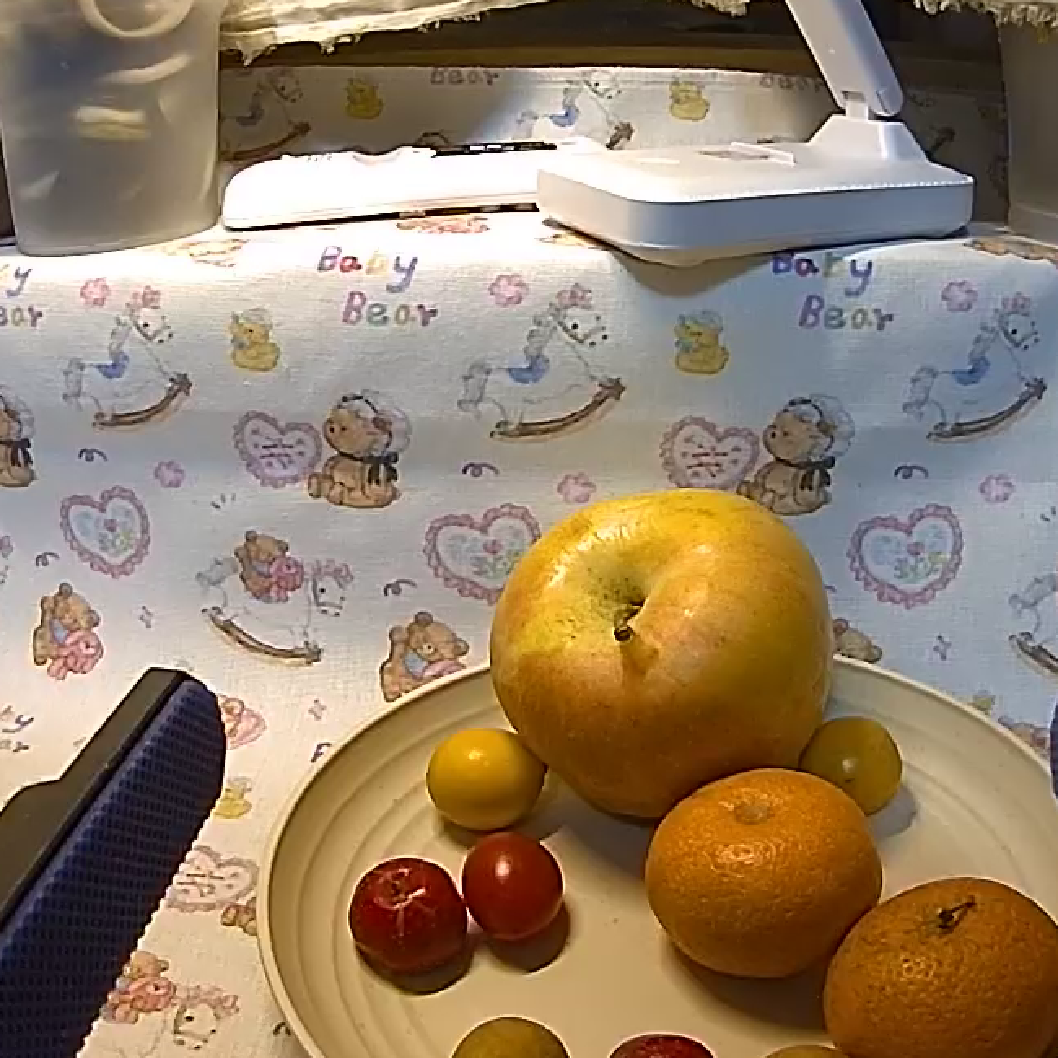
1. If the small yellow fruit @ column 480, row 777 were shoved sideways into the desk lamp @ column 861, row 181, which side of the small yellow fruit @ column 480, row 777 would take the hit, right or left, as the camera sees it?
Right
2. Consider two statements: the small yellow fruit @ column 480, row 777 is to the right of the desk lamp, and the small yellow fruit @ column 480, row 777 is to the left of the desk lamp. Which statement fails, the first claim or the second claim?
The first claim
